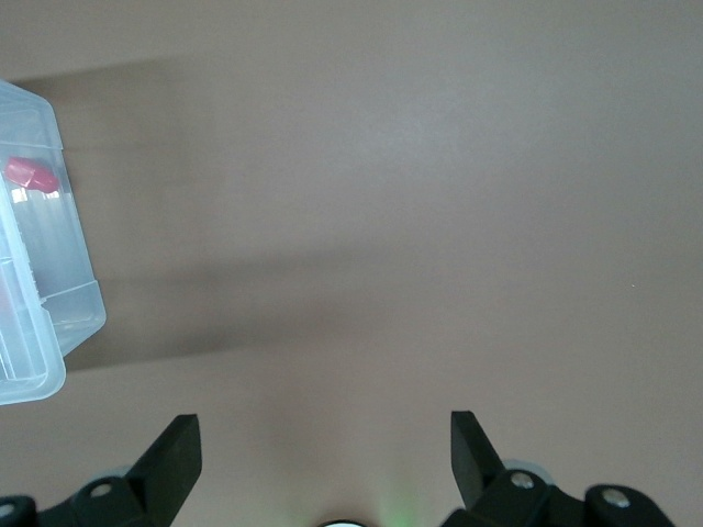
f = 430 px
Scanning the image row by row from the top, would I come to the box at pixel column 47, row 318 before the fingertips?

Yes.

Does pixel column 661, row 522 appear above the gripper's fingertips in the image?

No.

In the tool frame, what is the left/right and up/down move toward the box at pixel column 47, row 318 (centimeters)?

The gripper should go 32.6 cm left and 3.5 cm down.

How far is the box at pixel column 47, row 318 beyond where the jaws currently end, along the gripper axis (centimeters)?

The box at pixel column 47, row 318: 30.3 cm.

